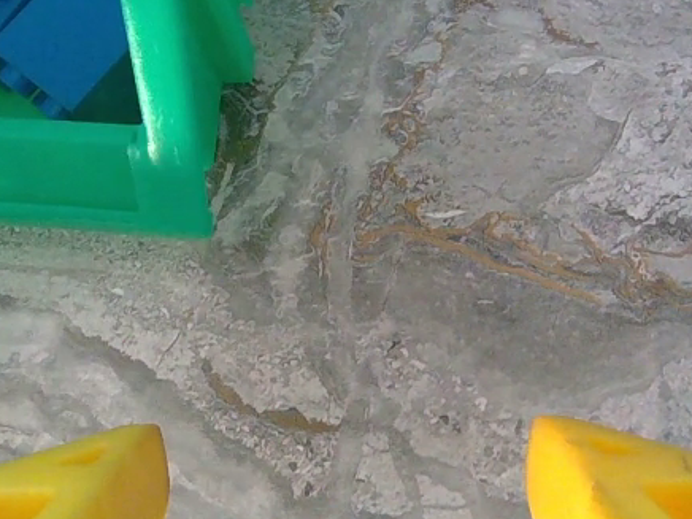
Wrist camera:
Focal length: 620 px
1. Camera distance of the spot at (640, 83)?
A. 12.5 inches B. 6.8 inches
B
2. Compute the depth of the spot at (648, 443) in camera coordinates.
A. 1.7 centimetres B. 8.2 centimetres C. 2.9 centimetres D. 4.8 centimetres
B
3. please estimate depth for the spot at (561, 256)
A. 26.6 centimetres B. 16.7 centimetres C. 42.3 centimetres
B
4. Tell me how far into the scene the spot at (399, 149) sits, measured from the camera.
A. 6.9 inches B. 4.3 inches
A
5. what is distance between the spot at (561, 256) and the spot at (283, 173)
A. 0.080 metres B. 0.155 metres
A
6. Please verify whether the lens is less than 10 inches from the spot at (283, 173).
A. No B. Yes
B
